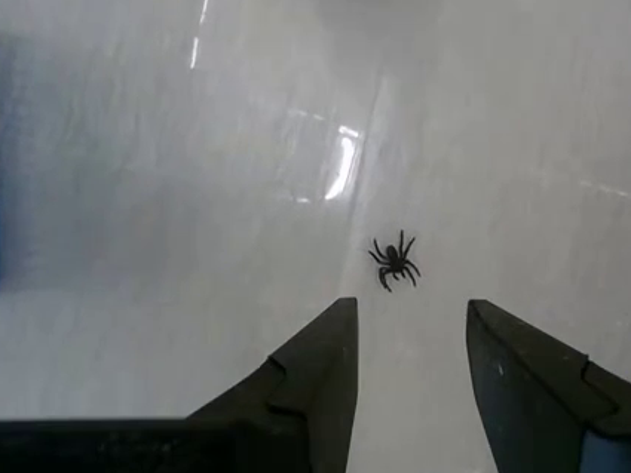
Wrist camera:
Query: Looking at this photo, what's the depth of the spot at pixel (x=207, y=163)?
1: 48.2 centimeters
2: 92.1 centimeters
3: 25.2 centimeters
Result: 3
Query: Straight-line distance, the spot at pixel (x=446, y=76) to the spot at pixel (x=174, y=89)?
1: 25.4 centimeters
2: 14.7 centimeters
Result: 2
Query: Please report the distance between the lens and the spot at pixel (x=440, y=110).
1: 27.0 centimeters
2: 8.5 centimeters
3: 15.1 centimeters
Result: 1
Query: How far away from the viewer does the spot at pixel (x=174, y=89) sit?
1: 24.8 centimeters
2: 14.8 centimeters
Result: 1
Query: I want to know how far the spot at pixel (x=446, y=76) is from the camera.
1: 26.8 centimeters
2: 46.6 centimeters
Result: 1
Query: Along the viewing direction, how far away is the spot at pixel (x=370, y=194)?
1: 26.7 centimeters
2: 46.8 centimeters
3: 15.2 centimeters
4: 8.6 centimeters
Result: 1
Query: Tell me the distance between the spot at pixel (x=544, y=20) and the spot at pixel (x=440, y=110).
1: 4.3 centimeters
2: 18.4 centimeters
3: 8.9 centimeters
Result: 3
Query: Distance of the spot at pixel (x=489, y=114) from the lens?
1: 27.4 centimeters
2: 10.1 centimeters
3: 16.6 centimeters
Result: 1
